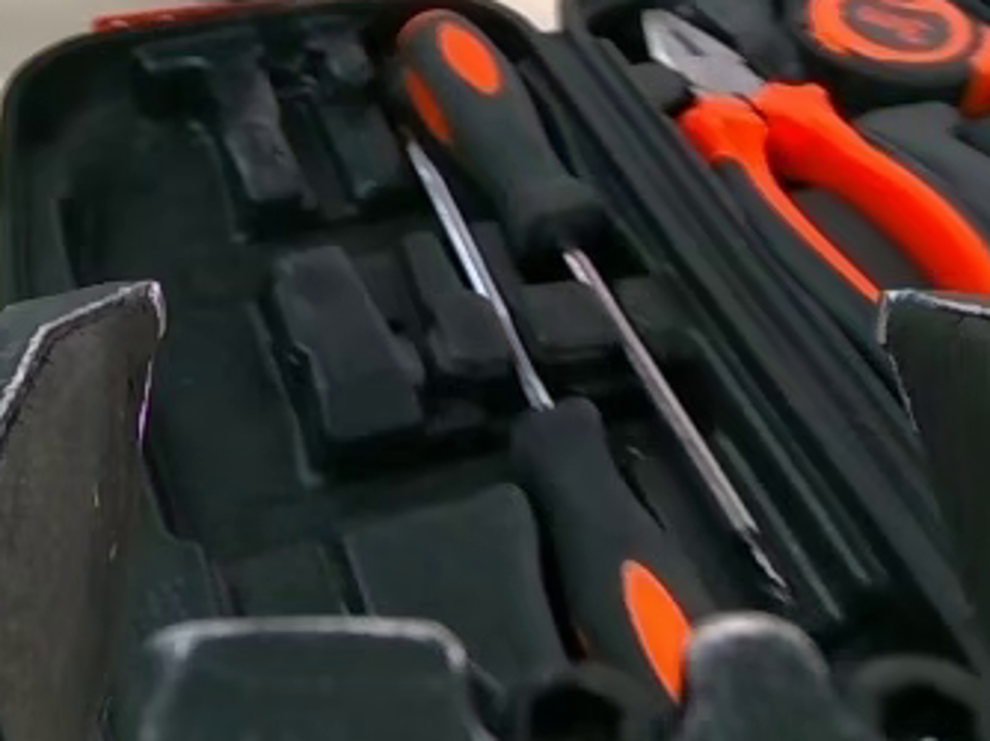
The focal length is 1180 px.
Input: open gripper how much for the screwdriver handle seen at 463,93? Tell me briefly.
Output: About 2.5 cm, judging by the image.
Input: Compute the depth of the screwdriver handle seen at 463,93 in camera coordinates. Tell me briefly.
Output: Close to 29.2 cm.
